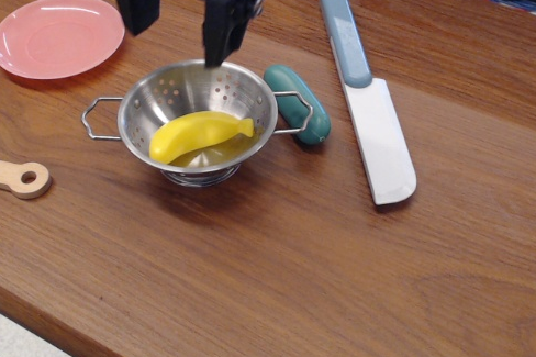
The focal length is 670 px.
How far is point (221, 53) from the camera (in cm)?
37.0
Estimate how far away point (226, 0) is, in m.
0.34
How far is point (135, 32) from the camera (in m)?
0.40
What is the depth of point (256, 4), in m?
0.35
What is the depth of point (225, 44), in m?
0.36
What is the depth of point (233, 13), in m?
0.35
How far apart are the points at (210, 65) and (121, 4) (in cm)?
6.3
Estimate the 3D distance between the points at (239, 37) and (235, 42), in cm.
0.5
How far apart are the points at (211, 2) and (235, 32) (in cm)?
4.0
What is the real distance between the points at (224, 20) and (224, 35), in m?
0.01
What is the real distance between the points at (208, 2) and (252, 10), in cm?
2.3
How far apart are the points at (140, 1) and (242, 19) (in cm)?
6.2
